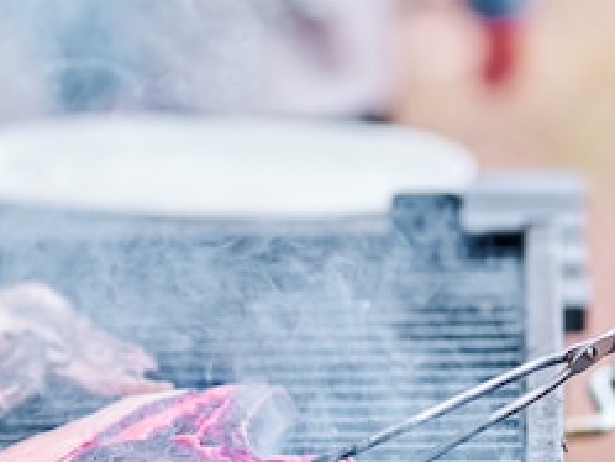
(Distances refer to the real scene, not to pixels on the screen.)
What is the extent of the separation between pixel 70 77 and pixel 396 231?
1654 millimetres

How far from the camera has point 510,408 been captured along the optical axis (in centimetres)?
231

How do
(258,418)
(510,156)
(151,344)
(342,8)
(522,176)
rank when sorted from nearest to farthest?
(258,418), (151,344), (522,176), (342,8), (510,156)

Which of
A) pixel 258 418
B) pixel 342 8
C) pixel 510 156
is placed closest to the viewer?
pixel 258 418

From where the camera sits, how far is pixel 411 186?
12.7 ft

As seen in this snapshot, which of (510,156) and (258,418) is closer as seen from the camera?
(258,418)

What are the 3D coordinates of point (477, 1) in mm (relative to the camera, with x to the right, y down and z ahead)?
(620, -834, 5970)

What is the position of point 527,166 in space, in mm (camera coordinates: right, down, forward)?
(1231, -360, 9156)

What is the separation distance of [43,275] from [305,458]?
0.92 metres

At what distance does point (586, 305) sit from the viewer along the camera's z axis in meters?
3.11

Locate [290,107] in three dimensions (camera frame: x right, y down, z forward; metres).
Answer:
(-0.05, -0.39, 5.20)

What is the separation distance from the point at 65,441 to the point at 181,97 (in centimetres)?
262

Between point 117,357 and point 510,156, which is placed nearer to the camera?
point 117,357

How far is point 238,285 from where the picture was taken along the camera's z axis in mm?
3090

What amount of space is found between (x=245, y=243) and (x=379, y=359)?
471 millimetres

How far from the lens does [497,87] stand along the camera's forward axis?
617cm

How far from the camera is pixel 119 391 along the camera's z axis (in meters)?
2.73

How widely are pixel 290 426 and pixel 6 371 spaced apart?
1.64 feet

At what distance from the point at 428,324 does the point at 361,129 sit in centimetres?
127

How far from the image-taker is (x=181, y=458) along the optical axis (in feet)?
7.90

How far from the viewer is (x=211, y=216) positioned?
11.0ft

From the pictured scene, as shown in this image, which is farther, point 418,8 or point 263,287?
point 418,8

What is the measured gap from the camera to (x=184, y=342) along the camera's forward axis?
9.66 ft
